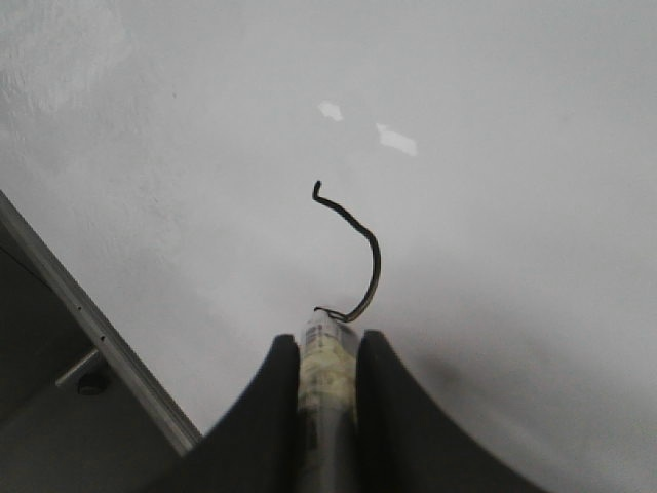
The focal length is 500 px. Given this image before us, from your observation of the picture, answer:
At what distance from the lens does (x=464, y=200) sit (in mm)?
165

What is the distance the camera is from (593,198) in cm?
14.3

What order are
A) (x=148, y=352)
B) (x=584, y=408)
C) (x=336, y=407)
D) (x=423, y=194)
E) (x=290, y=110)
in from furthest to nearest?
(x=148, y=352), (x=290, y=110), (x=423, y=194), (x=584, y=408), (x=336, y=407)

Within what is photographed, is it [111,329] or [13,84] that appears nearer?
[111,329]

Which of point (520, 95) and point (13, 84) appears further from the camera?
point (13, 84)

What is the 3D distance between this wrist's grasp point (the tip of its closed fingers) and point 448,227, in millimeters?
74

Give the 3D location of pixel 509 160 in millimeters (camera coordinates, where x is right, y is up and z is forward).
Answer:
(55, 23, 156)

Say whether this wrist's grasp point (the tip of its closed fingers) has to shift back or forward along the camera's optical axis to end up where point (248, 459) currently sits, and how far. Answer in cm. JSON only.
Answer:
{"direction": "back", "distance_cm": 4.9}

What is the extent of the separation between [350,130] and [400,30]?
0.039 m

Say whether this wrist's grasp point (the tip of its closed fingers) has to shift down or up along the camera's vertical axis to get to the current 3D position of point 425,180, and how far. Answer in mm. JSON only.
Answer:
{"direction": "up", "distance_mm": 51}

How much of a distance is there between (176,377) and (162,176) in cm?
10.7

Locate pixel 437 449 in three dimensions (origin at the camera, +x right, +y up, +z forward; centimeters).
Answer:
(1.5, -3.0, 7.0)

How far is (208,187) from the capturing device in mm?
241

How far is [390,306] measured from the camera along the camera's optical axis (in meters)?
0.186

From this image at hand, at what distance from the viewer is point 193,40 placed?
0.789 feet

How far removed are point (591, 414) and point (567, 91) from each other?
0.094m

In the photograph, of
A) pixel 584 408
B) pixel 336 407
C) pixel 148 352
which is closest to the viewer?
pixel 336 407

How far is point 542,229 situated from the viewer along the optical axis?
152 mm

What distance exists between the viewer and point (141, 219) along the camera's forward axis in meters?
0.278

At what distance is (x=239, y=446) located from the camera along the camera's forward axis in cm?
7.2

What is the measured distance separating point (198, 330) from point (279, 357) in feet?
0.548

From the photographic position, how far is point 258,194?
0.222 metres

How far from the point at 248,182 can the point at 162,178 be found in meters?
0.065

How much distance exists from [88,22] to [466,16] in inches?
9.32

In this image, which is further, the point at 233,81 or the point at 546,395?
the point at 233,81

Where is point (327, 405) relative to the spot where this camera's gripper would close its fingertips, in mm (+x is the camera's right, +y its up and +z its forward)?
(-2, -1, -19)

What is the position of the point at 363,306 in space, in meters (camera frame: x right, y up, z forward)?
(0.012, -0.027, 0.192)
